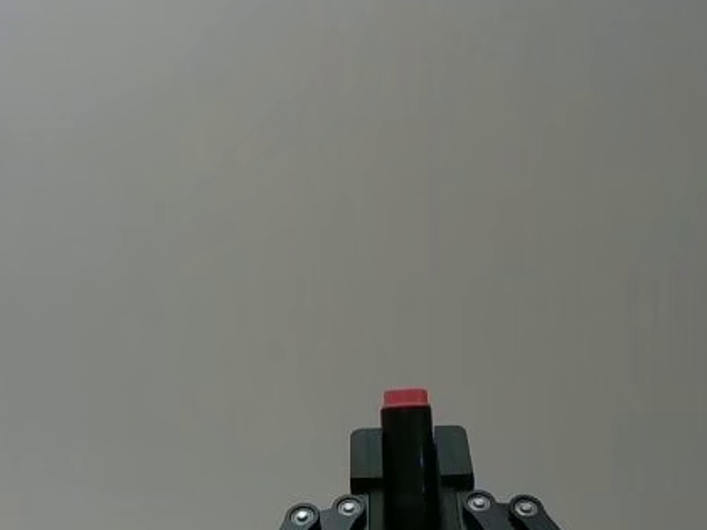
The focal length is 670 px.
Say the depth of the surface at column 54, row 258. In inches, please. No need to be exact. Return JSON.
=> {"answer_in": 16}
I'd like the distance from the camera to the surface at column 258, row 495. In inches, please. No need to be exact. Return JSON.
=> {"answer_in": 15}
camera to the surface at column 406, row 414 distance pls
In inches, please. No need to be exact. Return JSON.
=> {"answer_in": 6}
Compute the depth of the surface at column 694, row 376 in camera coordinates. In inches, please. No need to be exact. Return JSON.
=> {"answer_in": 12}
Compute the depth of the surface at column 706, row 524 in camera coordinates. In inches, please. No need to be exact. Return JSON.
=> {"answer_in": 12}
depth from camera for the surface at column 621, row 441
In inches, please. No need to be exact. Return JSON.
=> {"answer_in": 12}
